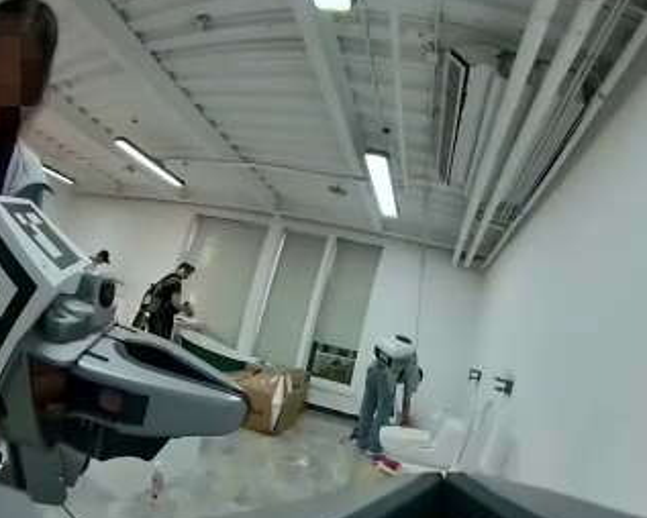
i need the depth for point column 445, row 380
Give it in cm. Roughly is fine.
Estimated at 362 centimeters.
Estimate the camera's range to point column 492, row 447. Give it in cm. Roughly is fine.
I'd estimate 147 centimeters.
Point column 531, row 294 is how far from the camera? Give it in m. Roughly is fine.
Its depth is about 1.73 meters.
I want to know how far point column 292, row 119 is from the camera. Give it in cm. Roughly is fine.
I'd estimate 289 centimeters.
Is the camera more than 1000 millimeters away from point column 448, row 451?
yes
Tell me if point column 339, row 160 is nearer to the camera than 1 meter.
no
